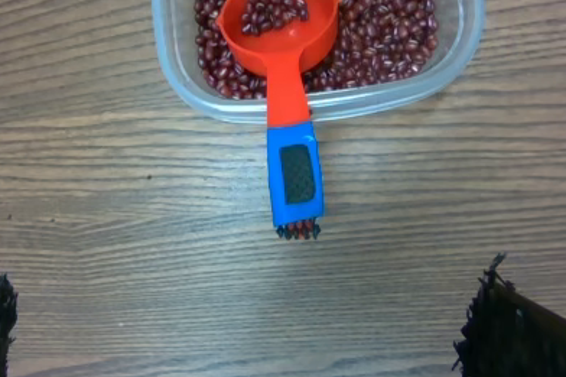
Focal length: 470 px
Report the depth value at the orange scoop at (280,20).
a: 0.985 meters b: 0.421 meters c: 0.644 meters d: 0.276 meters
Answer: d
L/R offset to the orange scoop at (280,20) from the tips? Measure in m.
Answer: right 0.019 meters
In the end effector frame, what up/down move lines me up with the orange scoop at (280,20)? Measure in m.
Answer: up 0.017 meters
